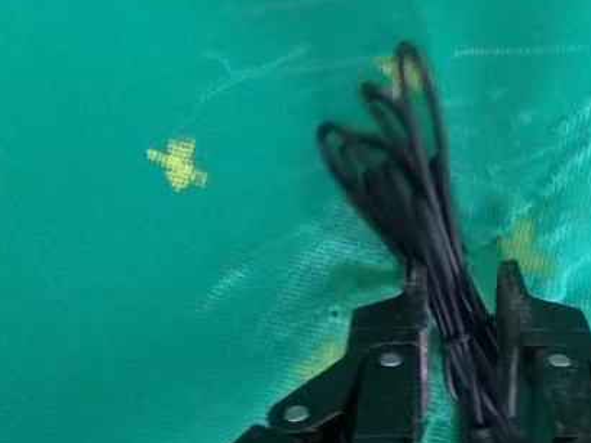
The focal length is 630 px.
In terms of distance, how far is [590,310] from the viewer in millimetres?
167

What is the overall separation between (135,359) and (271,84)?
8.3cm

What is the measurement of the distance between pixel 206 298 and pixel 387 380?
8.1cm

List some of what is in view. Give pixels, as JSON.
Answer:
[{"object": "thin black data cable", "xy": [417, 214]}]

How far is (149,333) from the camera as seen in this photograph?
0.17 m

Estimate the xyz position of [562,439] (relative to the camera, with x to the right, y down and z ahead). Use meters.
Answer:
(0.038, 0.031, 0.082)

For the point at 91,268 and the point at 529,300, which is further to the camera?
the point at 91,268

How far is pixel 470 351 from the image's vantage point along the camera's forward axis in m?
0.15

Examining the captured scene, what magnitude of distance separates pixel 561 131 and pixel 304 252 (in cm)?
8.3

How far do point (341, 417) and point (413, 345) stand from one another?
23 millimetres

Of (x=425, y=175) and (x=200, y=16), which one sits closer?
(x=425, y=175)

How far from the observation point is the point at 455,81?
0.18m

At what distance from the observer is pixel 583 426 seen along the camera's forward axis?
0.275 feet

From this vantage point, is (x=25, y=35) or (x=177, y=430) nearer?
(x=177, y=430)

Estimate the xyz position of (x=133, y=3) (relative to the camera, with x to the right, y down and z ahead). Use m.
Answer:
(-0.043, -0.059, 0.190)

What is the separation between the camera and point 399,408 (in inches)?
3.70

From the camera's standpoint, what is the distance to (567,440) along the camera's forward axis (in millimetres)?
82

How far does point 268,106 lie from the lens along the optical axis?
18.3 centimetres
